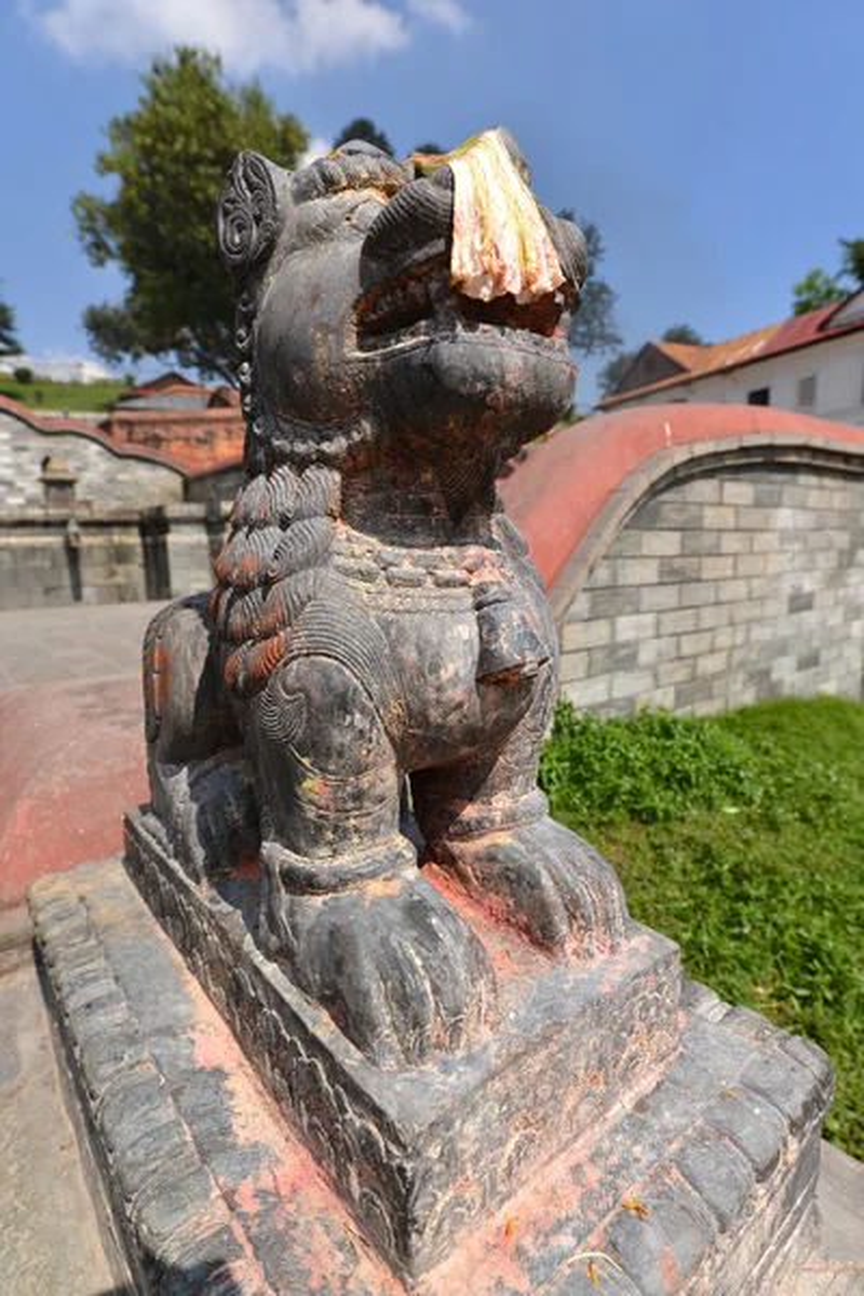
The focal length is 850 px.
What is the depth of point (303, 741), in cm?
79.3
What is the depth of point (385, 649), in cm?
79.7
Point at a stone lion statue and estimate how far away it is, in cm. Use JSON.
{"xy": [379, 612], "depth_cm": 80.4}
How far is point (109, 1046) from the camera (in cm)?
92.6
